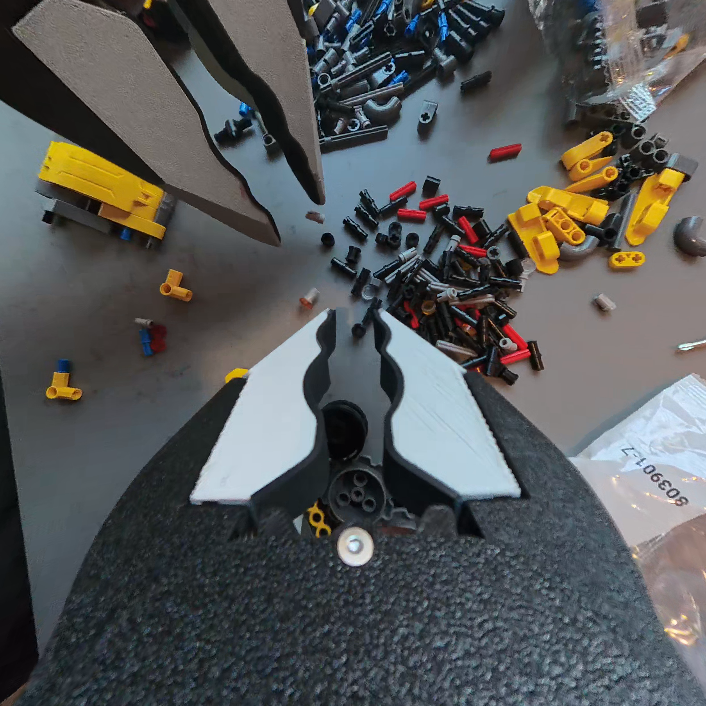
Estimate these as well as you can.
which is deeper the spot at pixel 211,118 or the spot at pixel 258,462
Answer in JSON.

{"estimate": "spot at pixel 211,118"}

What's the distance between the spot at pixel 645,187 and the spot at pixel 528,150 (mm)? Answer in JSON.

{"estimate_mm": 63}

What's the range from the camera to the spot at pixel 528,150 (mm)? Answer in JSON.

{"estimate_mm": 170}

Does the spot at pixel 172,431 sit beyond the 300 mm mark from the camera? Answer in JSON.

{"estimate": false}

